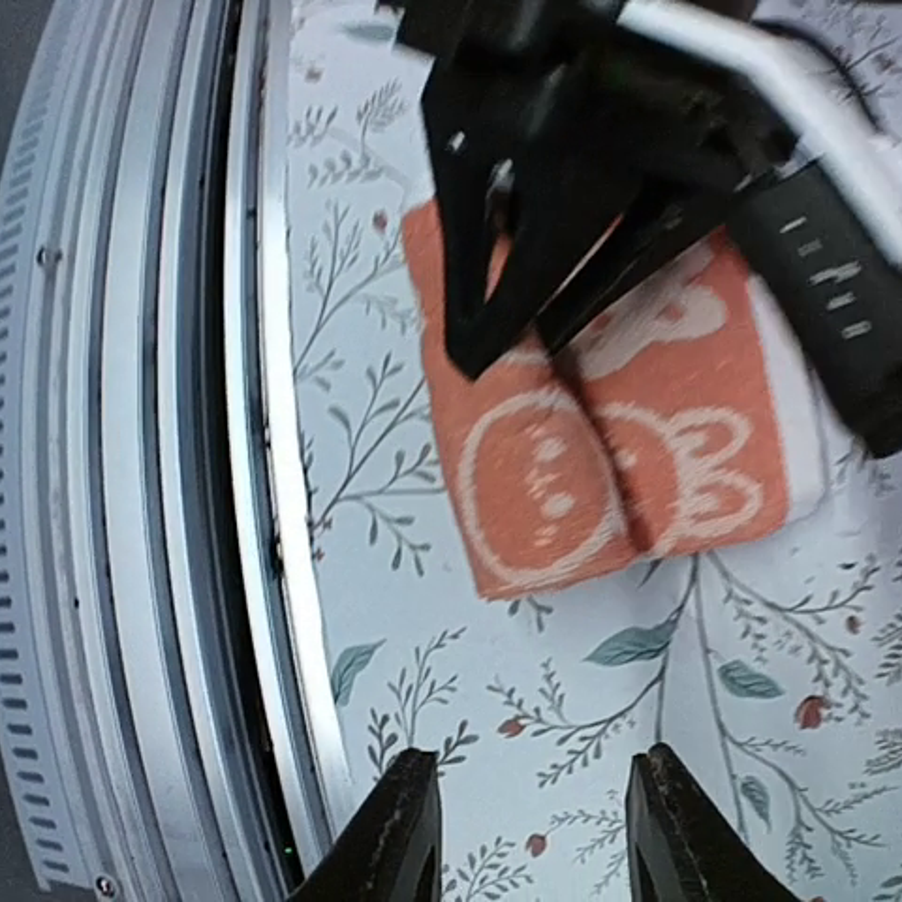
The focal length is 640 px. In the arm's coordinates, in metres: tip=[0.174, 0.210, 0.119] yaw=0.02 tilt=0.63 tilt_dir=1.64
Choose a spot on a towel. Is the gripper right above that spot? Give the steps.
Towel: pixel (669, 436)
Going straight down, the gripper lands at: (546, 673)
Error right in the image ≈ 0.038 m
Error up in the image ≈ 0.070 m
Image right, in the arm's axes = (cos(yaw), sin(yaw)) = (cos(0.02), sin(0.02)) = (1.000, 0.020)
Image up, in the arm's axes = (-sin(yaw), cos(yaw)) = (-0.020, 1.000)
Move = error right * image right + error up * image up = 0.038 * (1.000, 0.020) + 0.070 * (-0.020, 1.000) = (0.037, 0.071) m
Target = tip + move = (0.174, 0.210) + (0.037, 0.071) = (0.211, 0.281) m
Length of the move = sqrt(0.037^2 + 0.071^2) = 0.080 m
Lined up (within 0.02 m)? 0.080 >= 0.02, so no
